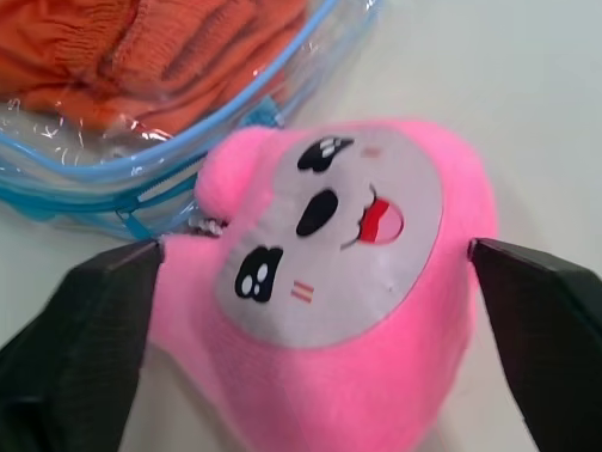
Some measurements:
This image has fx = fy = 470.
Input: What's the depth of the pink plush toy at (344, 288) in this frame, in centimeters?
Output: roughly 9.7 cm
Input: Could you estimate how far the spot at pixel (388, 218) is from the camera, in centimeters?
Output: roughly 10.0 cm
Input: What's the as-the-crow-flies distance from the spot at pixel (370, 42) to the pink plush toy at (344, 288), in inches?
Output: roughly 6.2 in
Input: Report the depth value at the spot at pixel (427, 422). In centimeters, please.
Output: roughly 9.9 cm
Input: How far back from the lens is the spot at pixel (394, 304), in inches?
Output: roughly 3.8 in
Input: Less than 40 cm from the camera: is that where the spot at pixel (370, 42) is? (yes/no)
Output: yes
